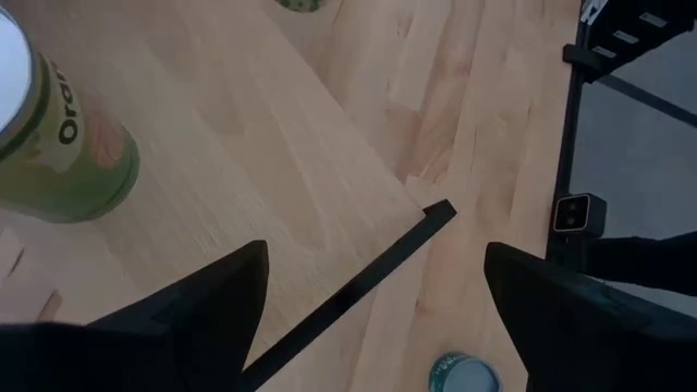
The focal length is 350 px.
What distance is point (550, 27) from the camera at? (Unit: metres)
That's 0.506 m.
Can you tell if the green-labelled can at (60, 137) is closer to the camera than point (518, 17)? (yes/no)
yes
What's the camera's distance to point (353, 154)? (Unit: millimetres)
Somewhere near 239 mm.
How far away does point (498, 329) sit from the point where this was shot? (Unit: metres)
The depth is 0.399 m.
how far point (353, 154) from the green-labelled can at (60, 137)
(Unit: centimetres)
My estimate is 15.5 cm.
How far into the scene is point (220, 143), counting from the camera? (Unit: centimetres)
The camera is 21.9 cm from point (220, 143).
